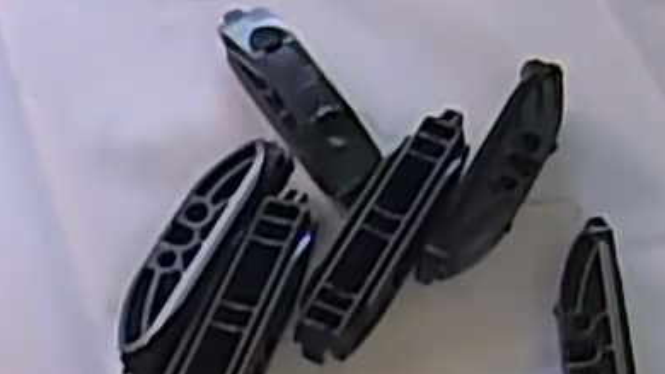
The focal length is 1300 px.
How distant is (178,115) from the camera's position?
1.298 ft

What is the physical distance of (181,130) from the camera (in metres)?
0.392

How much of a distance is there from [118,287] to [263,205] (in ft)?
0.145

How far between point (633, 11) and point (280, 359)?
0.163 meters

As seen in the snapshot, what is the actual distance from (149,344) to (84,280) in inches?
1.31

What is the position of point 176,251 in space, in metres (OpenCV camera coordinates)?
(-0.041, 0.017, 0.358)

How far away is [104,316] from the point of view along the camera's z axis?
35.9 centimetres

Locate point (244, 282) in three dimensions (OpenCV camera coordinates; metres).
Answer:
(-0.023, 0.025, 0.349)

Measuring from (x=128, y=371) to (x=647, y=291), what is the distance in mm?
144

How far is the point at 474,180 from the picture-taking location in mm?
365

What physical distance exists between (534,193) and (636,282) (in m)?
0.040

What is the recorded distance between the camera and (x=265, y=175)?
1.213 ft

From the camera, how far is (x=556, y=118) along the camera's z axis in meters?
0.380

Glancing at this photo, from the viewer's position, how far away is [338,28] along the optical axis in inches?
16.13

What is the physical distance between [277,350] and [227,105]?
0.084m

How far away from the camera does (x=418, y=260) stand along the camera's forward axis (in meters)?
0.358

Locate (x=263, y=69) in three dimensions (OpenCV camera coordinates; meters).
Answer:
(-0.020, -0.034, 0.386)

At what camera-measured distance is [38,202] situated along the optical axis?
0.380 m
